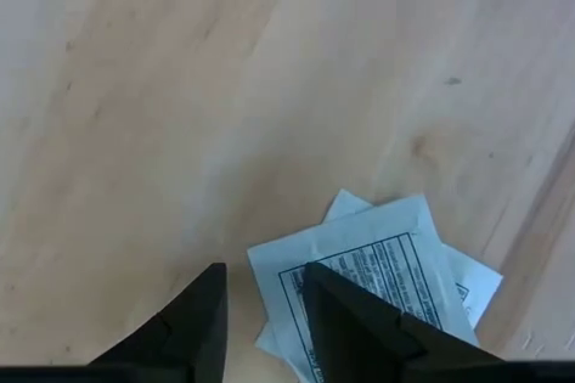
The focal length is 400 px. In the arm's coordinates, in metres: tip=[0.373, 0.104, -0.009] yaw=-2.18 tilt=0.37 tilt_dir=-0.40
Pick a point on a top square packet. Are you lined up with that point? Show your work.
Top square packet: at (280, 303)
Going straight down, the gripper lands at: (277, 286)
Gap right in the picture ~ 0.001 m
Gap up in the picture ~ -0.004 m
Picture right, in the arm's axes = (cos(yaw), sin(yaw)) = (cos(-2.18), sin(-2.18)) = (-0.572, -0.820)
Picture up, in the arm's axes = (-sin(yaw), cos(yaw)) = (0.820, -0.572)
Move = gap right * picture right + gap up * picture up = 0.001 * (-0.572, -0.820) + (-0.004) * (0.820, -0.572) = (-0.004, 0.001) m
Target = tip + move = (0.373, 0.104) + (-0.004, 0.001) = (0.369, 0.105) m
Length of the move = sqrt((-0.004)**2 + 0.001**2) = 0.004 m
Lined up (within 0.02 m)? 0.004 < 0.02, so yes
